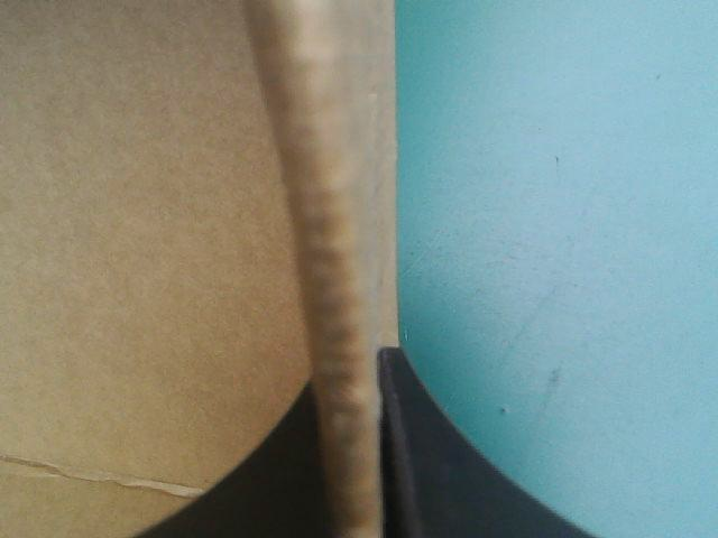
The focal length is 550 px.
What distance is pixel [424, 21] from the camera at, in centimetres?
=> About 42.9 cm from the camera.
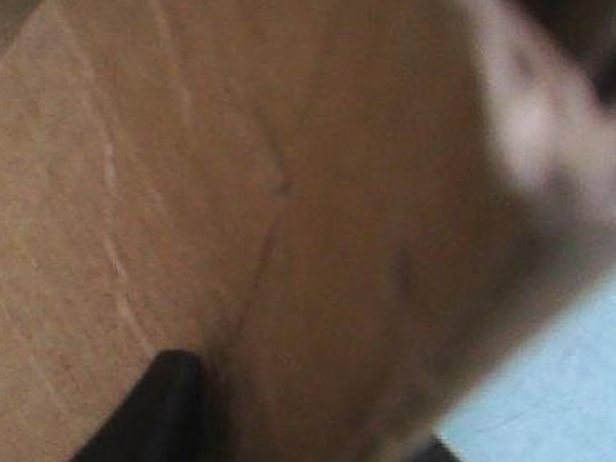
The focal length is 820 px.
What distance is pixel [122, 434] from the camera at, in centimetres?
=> About 9.3 cm from the camera.
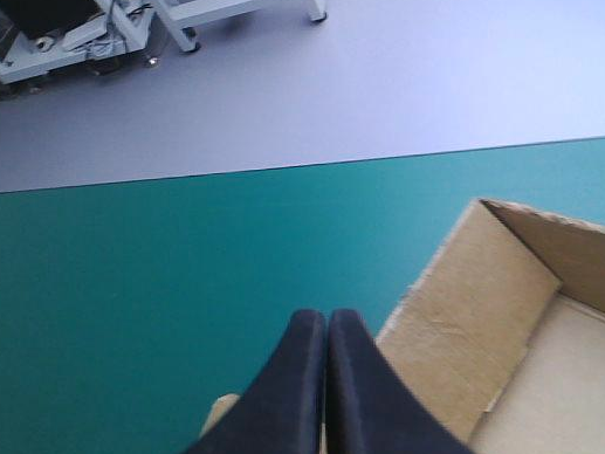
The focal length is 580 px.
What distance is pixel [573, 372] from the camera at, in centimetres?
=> About 44.6 cm from the camera.
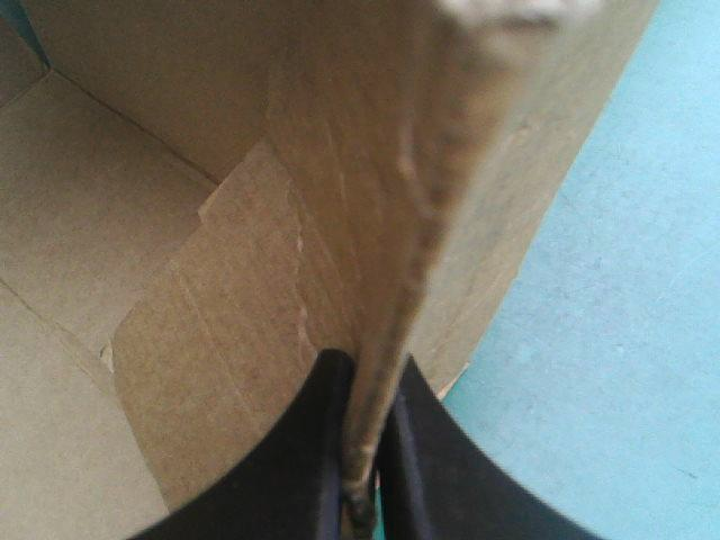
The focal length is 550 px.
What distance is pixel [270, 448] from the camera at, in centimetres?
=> About 8.1 cm from the camera.
